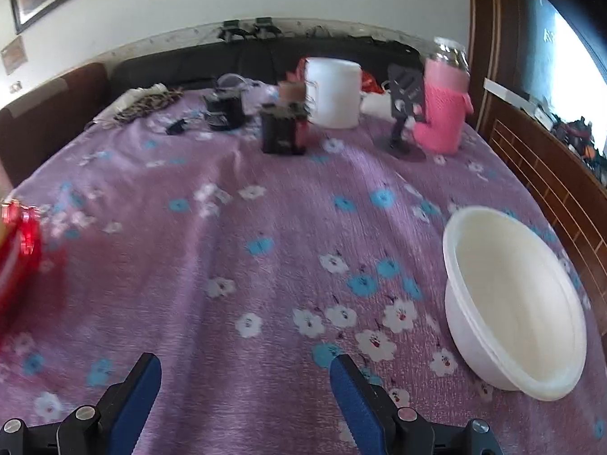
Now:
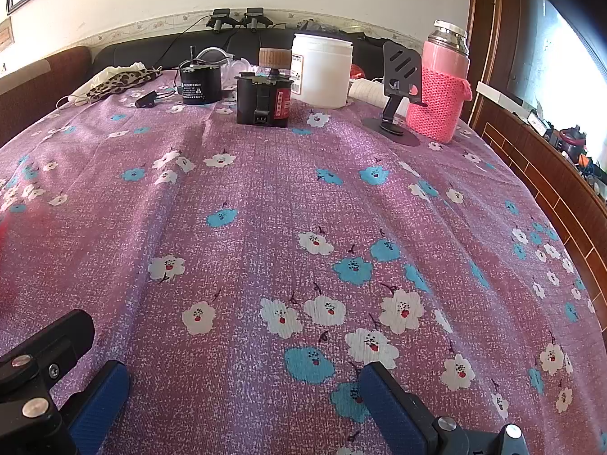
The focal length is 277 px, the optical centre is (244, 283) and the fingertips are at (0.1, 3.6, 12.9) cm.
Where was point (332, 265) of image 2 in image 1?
[346, 281]
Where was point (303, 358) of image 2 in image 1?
[325, 352]
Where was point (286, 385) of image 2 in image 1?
[313, 371]
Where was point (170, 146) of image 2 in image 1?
[208, 178]
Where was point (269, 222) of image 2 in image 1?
[297, 248]
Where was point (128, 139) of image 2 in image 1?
[167, 170]
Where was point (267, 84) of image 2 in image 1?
[287, 118]
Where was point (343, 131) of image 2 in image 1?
[356, 156]
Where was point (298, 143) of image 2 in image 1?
[317, 171]
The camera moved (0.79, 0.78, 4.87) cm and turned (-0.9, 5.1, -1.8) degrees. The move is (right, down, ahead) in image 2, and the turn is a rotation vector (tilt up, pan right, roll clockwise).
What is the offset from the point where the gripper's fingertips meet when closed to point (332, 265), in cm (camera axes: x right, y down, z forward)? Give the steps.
Same point in image 1: (346, 281)
Lens distortion: too large to triangulate
Depth by eye ≈ 14.9 cm
Right of the camera ≈ 4.9 cm
Down from the camera ≈ -1.0 cm
From the fingertips = (right, down, depth) - fingertips = (4.9, -1.0, 14.9) - (0.1, 3.6, 12.9) = (4.8, -4.6, 2.0) cm
If I closed now, would that point be between the fingertips? no
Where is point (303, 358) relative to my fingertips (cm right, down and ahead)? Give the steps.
Same point in image 1: (325, 352)
Lens distortion: too large to triangulate
Depth by eye ≈ 11.7 cm
Right of the camera ≈ 2.6 cm
Down from the camera ≈ 3.3 cm
From the fingertips = (right, down, depth) - fingertips = (2.6, 3.3, 11.7) - (0.1, 3.6, 12.9) = (2.5, -0.3, -1.2) cm
If I closed now, would that point be between the fingertips? maybe
